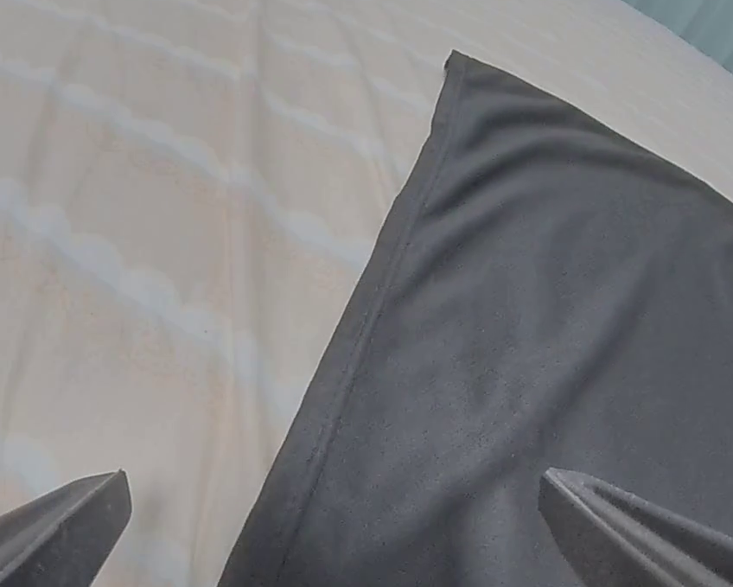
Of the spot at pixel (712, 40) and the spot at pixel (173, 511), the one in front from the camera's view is the spot at pixel (173, 511).
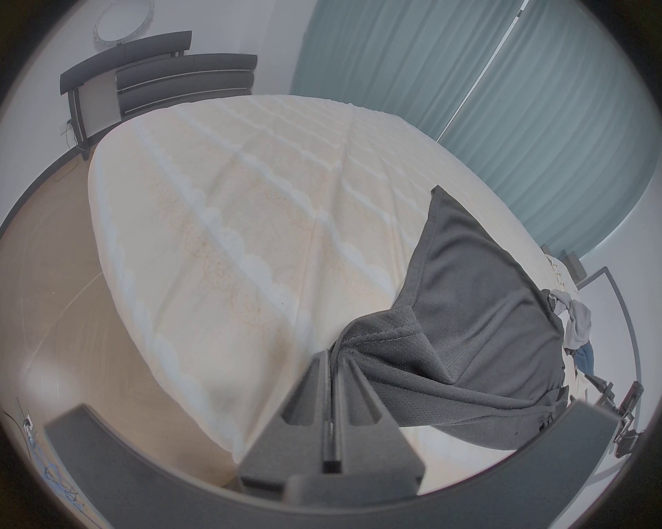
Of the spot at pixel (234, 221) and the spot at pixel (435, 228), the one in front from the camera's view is the spot at pixel (234, 221).
